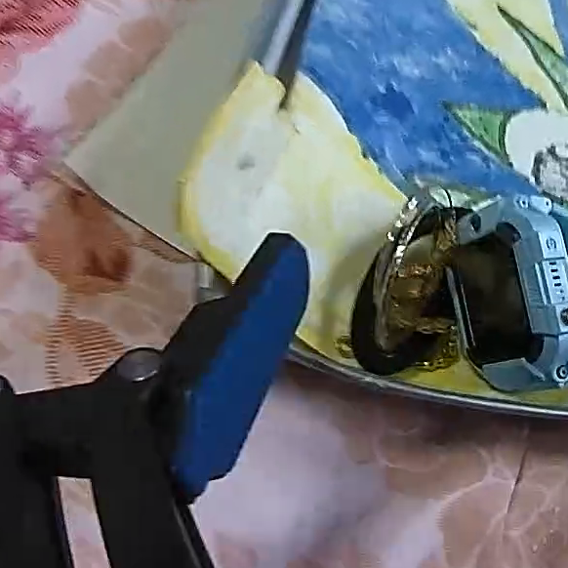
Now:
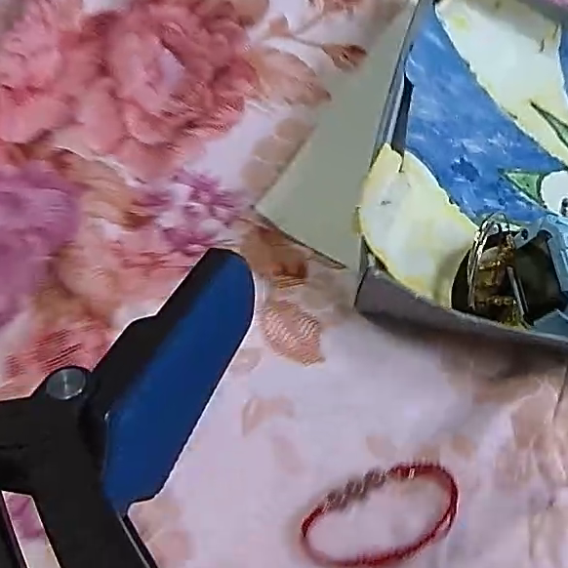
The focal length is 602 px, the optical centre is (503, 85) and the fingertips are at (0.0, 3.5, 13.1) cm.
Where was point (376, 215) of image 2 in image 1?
[227, 184]
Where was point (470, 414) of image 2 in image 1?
[378, 508]
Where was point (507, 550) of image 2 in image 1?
out of view
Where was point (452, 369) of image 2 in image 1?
[351, 430]
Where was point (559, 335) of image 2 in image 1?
[520, 396]
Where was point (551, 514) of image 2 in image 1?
out of view
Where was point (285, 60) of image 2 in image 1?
out of view
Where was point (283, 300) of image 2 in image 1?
[86, 318]
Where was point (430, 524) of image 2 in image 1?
out of view
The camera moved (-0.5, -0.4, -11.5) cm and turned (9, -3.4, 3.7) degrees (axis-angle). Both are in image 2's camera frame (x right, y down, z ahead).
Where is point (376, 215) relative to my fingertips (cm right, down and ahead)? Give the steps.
Same point in image 1: (227, 184)
Lens distortion: too large to triangulate
Depth ≈ 24.6 cm
Right of the camera ≈ -5.4 cm
Down from the camera ≈ 5.5 cm
Offset = (right, down, depth) − fingertips = (-5.4, 5.5, 24.6) − (0.0, 3.5, 13.1) = (-5.4, 2.0, 11.5) cm
Would the fingertips close on that exact spot? no
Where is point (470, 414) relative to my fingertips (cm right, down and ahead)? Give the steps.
Same point in image 1: (378, 508)
Lens distortion: too large to triangulate
Depth ≈ 22.5 cm
Right of the camera ≈ -1.4 cm
Down from the camera ≈ 13.8 cm
Offset = (right, down, depth) − fingertips = (-1.4, 13.8, 22.5) − (0.0, 3.5, 13.1) = (-1.4, 10.3, 9.4) cm
Would the fingertips close on that exact spot? no
